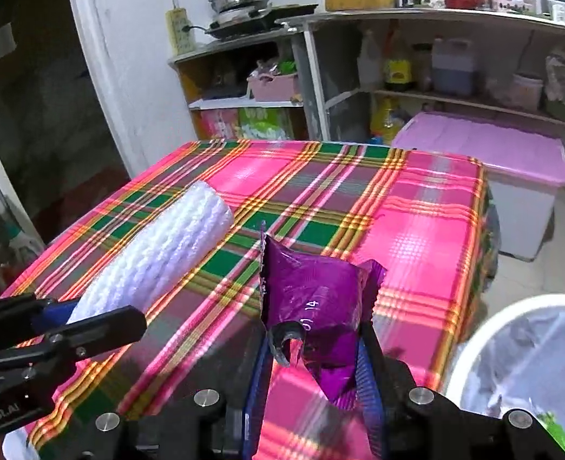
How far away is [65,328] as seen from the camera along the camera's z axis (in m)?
0.123

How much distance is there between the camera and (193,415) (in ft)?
0.232

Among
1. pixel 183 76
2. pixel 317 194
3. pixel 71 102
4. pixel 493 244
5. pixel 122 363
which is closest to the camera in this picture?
pixel 122 363

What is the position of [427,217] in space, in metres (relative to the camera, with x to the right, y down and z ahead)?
(0.152, -0.015, 0.326)

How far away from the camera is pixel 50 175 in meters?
2.642

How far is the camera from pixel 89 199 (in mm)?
2193

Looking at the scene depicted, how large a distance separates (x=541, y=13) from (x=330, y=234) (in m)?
1.145

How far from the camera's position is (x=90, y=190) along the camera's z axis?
2.352m

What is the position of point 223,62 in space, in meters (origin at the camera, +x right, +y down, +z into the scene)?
(-0.279, -0.764, 1.373)

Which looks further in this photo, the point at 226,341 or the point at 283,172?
the point at 283,172

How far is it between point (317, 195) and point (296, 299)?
0.984 feet

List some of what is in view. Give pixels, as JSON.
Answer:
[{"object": "purple wrapper", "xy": [317, 304]}]

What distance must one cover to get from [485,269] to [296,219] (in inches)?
12.12

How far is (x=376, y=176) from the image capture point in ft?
1.362

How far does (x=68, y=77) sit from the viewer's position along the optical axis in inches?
98.37

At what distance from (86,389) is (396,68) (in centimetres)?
128.6

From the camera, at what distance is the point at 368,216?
1.150 feet

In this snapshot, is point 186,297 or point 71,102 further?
point 71,102
